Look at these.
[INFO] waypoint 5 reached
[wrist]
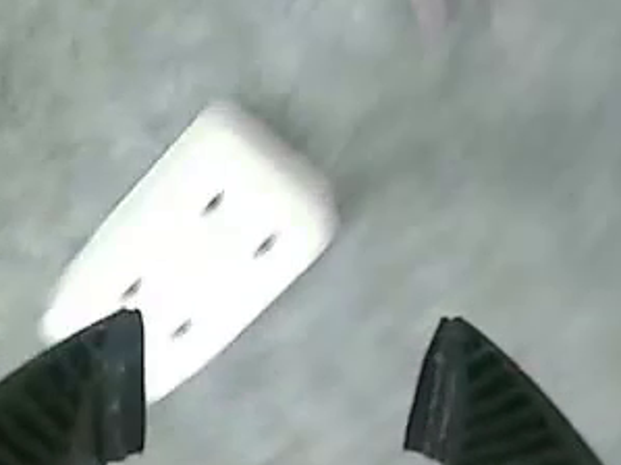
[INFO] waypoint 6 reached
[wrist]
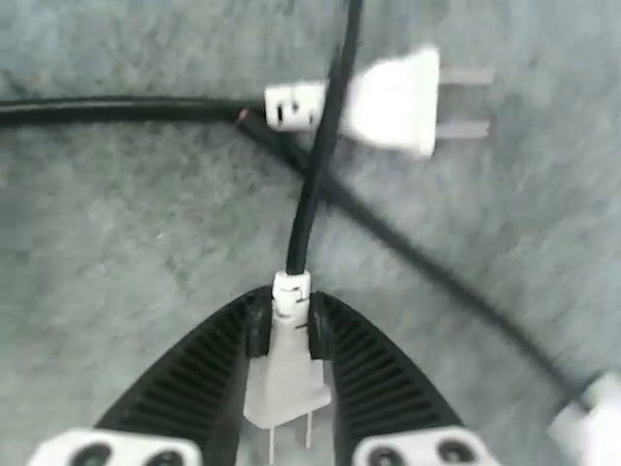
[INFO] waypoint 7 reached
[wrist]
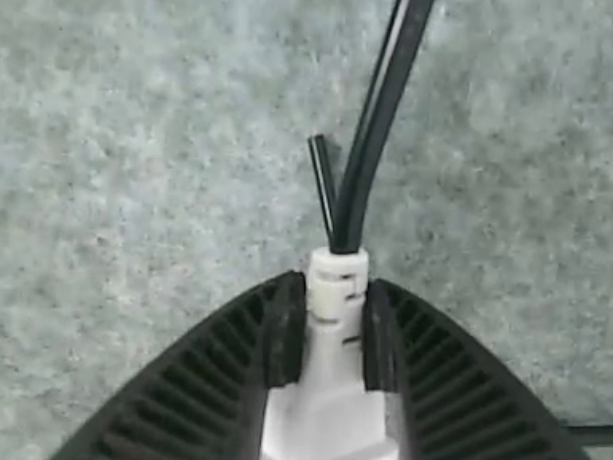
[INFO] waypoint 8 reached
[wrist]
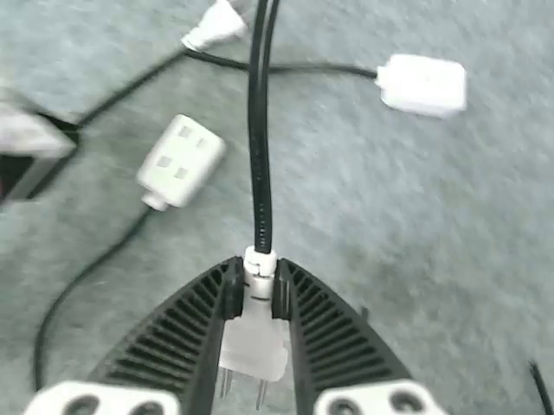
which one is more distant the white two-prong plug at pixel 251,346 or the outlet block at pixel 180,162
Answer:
The outlet block
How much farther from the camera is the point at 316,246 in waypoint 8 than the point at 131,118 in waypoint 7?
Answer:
103 mm
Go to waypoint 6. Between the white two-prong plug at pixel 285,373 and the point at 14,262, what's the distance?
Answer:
Around 76 mm
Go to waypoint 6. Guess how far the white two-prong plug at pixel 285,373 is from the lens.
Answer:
Around 123 mm
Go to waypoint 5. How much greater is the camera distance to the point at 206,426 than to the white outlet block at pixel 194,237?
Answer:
Around 36 mm
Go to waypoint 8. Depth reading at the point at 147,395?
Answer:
Around 73 mm
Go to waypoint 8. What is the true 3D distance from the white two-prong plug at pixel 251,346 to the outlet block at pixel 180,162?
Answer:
Around 133 mm
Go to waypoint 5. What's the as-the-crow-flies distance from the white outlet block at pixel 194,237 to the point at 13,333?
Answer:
Around 50 mm
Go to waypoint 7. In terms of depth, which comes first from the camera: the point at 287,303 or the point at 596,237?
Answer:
The point at 287,303
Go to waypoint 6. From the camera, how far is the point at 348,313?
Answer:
Around 113 mm
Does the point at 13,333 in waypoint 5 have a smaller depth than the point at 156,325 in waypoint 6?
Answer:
No
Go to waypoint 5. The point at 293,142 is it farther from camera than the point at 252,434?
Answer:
No
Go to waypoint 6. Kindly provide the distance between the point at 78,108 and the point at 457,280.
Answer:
Around 109 mm
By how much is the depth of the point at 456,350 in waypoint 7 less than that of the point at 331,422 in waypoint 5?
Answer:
97 mm
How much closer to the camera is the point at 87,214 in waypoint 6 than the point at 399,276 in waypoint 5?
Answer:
80 mm
